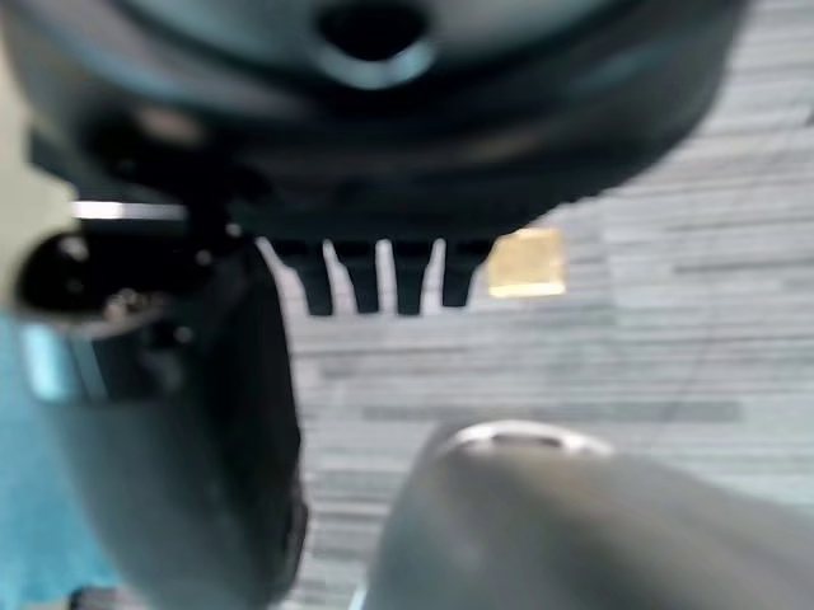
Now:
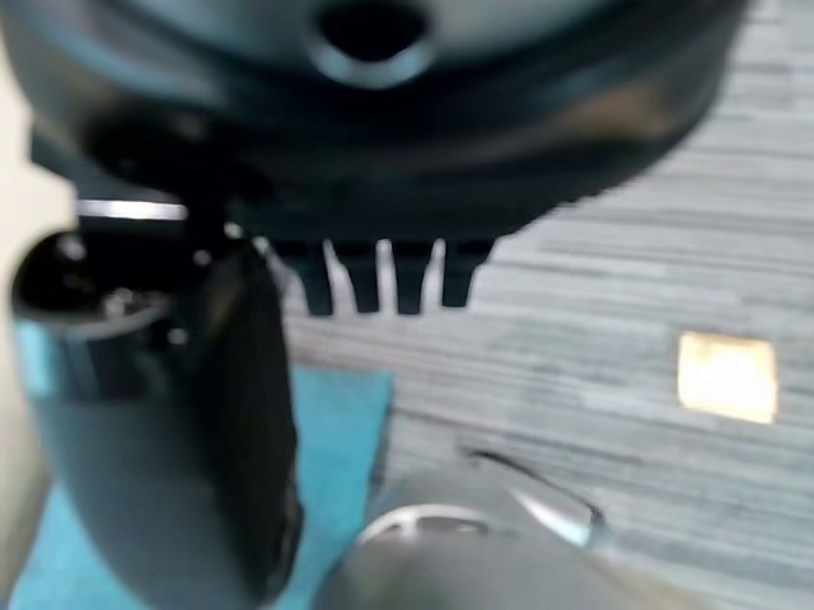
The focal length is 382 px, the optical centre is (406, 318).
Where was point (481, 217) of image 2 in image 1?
on the gripper
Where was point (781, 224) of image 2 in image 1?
hidden
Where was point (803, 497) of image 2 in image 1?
[599, 354]
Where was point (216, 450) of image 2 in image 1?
on the gripper
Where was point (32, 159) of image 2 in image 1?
on the gripper
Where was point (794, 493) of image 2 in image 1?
[592, 353]
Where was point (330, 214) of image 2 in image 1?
on the gripper
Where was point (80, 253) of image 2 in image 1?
on the gripper
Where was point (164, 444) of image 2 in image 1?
on the gripper
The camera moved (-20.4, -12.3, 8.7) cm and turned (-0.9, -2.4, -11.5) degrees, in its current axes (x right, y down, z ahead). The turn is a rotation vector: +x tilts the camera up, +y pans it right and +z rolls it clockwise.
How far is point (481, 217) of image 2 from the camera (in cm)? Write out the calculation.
In image 1: it moves with the camera, so can't triangulate
Depth by eye ≈ 7.2 cm
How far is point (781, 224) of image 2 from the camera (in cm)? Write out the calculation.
In image 1: hidden, so can't triangulate
Depth by eye ≈ 58.6 cm
